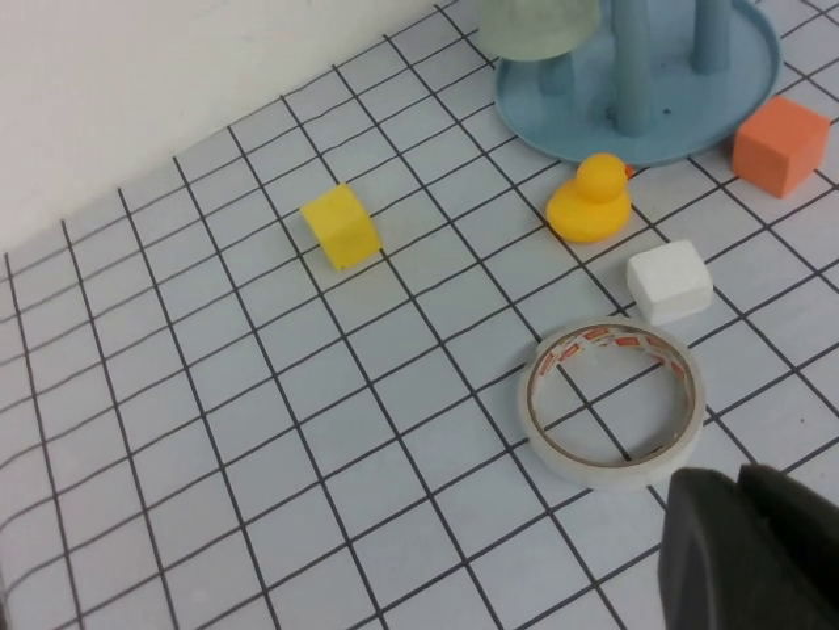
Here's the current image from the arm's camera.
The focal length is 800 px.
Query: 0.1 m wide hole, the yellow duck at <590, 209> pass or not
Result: yes
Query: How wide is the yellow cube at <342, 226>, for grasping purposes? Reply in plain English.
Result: A gripper closing on the yellow cube at <342, 226> needs an opening of about 0.034 m.
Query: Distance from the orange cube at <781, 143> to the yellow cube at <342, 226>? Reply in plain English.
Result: The real-world distance between the yellow cube at <342, 226> and the orange cube at <781, 143> is approximately 0.260 m.
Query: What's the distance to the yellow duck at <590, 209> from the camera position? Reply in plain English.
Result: The yellow duck at <590, 209> has a depth from the camera of 0.476 m.
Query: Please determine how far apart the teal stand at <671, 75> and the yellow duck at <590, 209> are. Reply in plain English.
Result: Measured in 3D, the distance from the teal stand at <671, 75> to the yellow duck at <590, 209> is 0.149 m.
